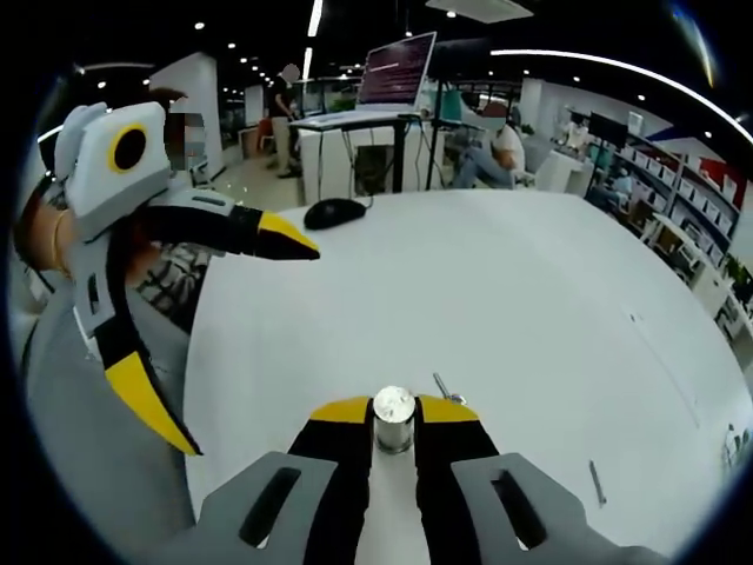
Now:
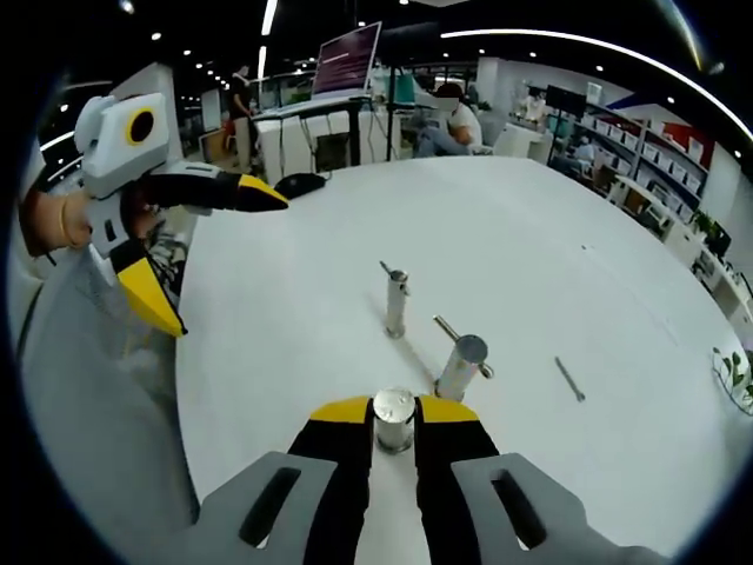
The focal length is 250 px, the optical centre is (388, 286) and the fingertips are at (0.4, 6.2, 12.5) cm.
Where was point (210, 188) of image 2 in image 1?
[222, 228]
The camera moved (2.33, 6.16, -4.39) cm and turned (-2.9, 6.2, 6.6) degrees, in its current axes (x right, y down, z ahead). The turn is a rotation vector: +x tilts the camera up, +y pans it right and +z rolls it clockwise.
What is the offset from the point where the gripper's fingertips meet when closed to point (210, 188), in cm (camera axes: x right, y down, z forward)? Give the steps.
In image 1: (222, 228)
Lens distortion: too large to triangulate
Estimated depth ≈ 16.8 cm
Right of the camera ≈ -16.0 cm
Down from the camera ≈ -8.7 cm
From the fingertips = (right, down, depth) − fingertips = (-16.0, -8.7, 16.8) − (0.4, 6.2, 12.5) = (-16.4, -14.9, 4.3) cm
Between the fingers? no
